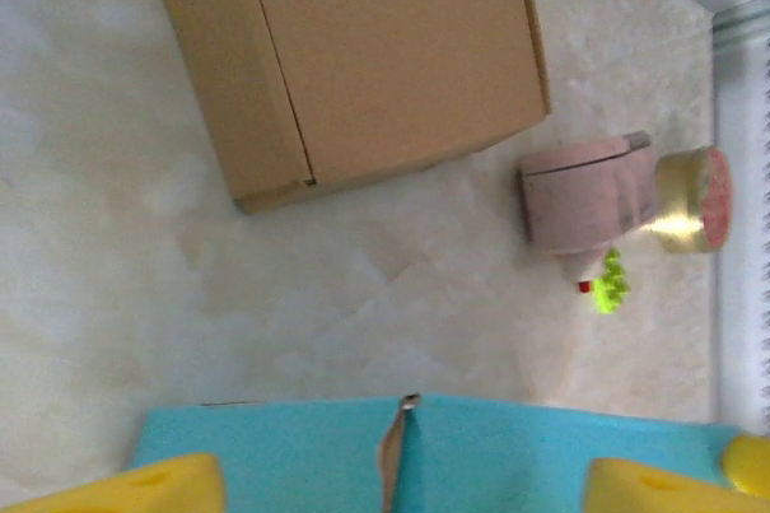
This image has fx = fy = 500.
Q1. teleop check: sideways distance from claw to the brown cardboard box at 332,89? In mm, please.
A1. left by 23

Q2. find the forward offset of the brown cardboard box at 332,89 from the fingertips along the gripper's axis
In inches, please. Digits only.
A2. 4.1

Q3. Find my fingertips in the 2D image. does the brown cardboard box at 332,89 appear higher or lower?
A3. higher

